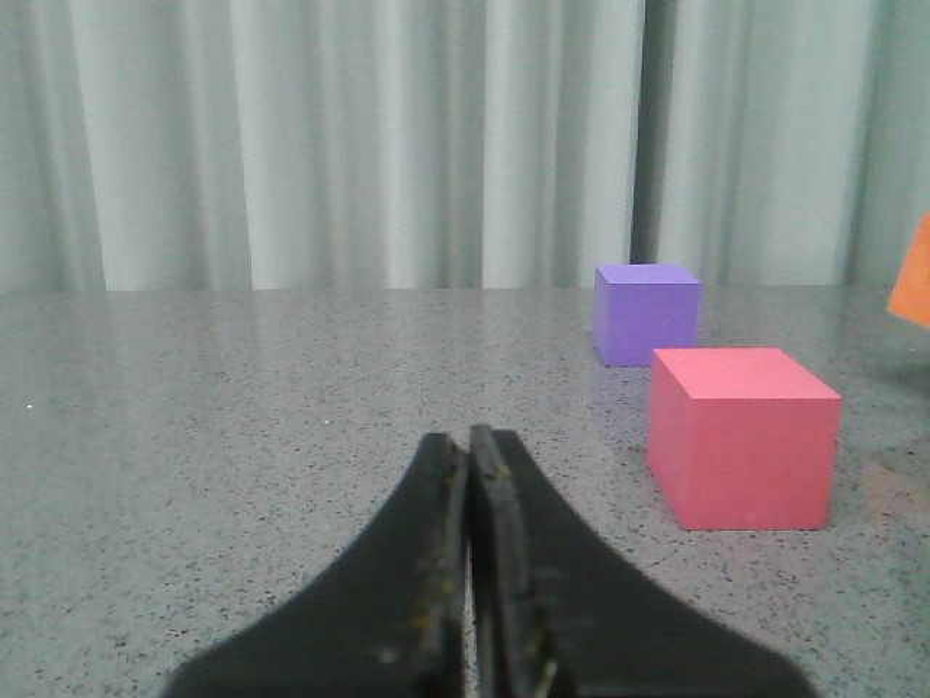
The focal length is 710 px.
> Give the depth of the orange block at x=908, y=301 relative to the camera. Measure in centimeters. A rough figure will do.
43 centimeters.
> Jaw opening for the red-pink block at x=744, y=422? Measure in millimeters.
84 millimeters.
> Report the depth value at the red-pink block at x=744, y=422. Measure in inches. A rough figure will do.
11 inches.
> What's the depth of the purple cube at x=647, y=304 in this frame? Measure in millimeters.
481 millimeters.
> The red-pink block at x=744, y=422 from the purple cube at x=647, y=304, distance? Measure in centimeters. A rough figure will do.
20 centimeters.
